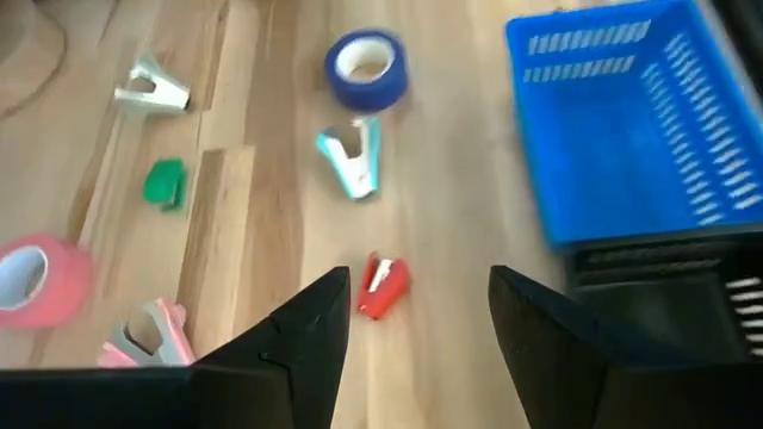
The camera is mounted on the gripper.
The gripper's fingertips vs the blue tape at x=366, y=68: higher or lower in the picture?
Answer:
The gripper's fingertips are lower in the picture.
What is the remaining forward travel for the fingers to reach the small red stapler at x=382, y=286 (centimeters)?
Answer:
The small red stapler at x=382, y=286 is 10.8 centimeters ahead.
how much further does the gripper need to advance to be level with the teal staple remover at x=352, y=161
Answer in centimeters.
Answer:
16.9 centimeters ahead.
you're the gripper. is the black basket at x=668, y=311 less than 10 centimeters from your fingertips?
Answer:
No
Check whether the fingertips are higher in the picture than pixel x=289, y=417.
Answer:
Yes.
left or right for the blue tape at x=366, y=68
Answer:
That's left.
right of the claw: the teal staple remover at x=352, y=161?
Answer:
No
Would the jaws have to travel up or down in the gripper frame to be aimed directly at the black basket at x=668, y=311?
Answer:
Go down.
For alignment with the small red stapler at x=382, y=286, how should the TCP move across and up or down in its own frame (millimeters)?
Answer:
You'd move 13 millimeters left and 68 millimeters down.
